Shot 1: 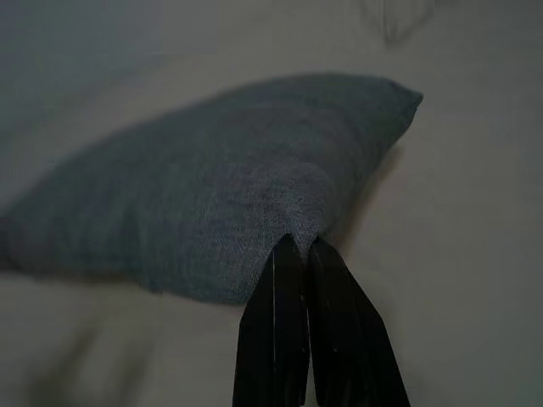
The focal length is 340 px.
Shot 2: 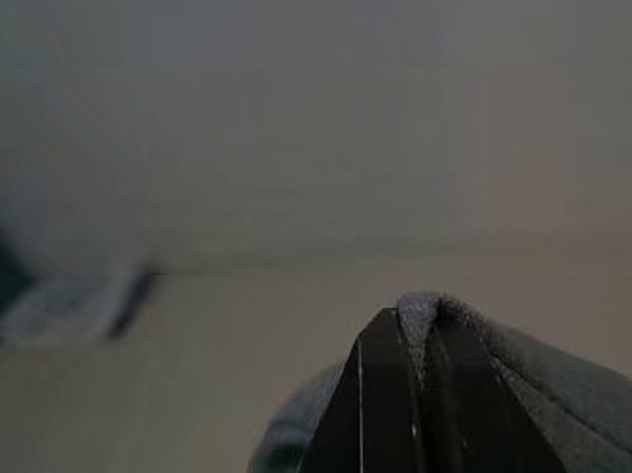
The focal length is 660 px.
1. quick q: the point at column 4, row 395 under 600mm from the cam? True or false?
false
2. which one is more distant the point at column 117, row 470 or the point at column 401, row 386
the point at column 117, row 470
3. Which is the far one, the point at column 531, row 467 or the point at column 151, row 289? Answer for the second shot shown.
the point at column 151, row 289
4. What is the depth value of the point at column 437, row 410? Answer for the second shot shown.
84mm
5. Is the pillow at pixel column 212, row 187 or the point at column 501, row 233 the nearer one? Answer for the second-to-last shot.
the pillow at pixel column 212, row 187
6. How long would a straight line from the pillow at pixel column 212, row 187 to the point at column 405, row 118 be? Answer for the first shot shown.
200mm
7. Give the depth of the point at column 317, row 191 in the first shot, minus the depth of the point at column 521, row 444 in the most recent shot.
56mm
